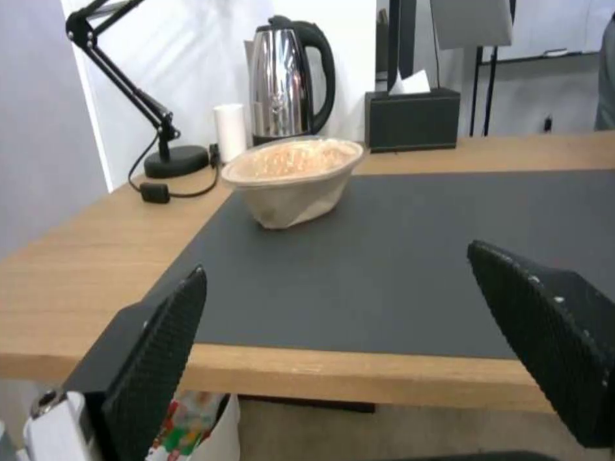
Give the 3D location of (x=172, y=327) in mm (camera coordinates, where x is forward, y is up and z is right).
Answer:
(92, -21, -39)

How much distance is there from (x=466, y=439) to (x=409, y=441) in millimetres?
200

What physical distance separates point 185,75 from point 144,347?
0.908 metres

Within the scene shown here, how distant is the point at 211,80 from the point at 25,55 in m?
0.448

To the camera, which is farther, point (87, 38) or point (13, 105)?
point (13, 105)

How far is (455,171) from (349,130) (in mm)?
333

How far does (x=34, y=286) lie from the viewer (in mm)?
343

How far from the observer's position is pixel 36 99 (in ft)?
2.666

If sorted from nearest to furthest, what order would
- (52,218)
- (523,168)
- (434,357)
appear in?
1. (434,357)
2. (523,168)
3. (52,218)

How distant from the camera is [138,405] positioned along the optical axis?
7.6cm

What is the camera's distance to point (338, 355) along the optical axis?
22.8 cm

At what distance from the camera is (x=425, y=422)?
113.5cm

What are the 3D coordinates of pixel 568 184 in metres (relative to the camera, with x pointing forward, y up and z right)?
(0.489, 0.054, 0.407)

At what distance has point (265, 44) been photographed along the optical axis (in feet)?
2.240

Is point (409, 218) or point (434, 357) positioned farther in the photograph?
point (409, 218)

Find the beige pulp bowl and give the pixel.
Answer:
(293, 176)

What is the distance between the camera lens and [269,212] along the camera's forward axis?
401 millimetres

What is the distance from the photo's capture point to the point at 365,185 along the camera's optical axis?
549 mm
